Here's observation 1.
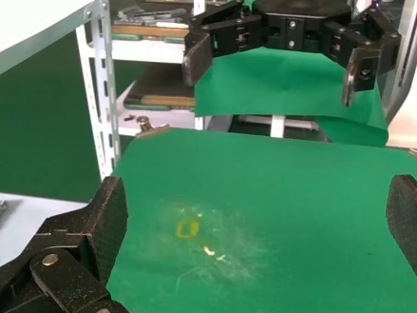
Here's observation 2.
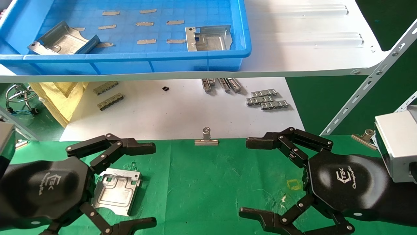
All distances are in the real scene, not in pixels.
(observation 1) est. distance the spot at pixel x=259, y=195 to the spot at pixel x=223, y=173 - 0.08 m
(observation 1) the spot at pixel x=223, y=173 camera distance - 0.69 m
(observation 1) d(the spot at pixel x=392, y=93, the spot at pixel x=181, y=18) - 0.96 m
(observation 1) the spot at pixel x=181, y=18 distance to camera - 1.64 m
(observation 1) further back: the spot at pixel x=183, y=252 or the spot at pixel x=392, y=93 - The spot at pixel x=392, y=93
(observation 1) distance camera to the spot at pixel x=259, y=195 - 0.64 m
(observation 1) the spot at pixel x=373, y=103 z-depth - 1.21 m
